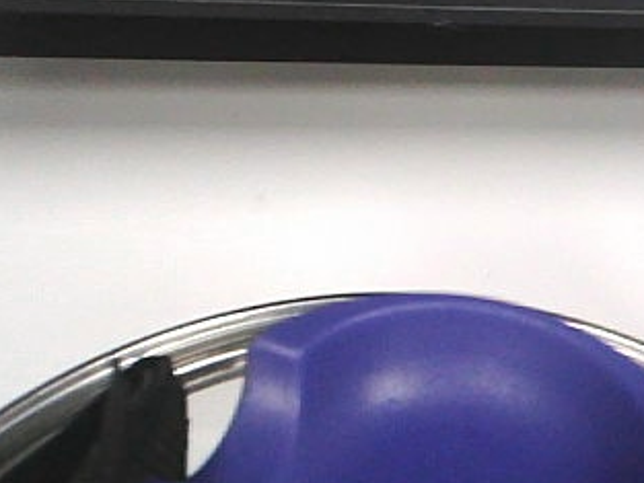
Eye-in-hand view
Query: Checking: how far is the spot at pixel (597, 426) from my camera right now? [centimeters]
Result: About 11.2 cm
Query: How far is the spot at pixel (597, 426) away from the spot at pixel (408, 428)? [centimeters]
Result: About 2.1 cm
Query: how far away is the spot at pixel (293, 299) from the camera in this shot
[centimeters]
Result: About 45.4 cm
